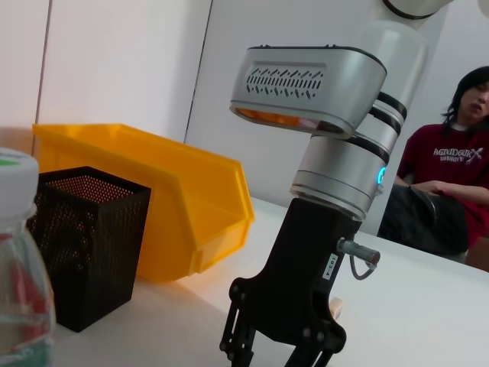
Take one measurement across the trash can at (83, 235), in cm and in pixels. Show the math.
True size ~ 13.3 cm
Edges: (67, 326), (96, 169)
Size in pixels = sqrt((96 - 67)**2 + (326 - 169)**2) = 160 px
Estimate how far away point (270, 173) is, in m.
0.847
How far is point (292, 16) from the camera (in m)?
0.793
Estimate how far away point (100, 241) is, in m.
0.352
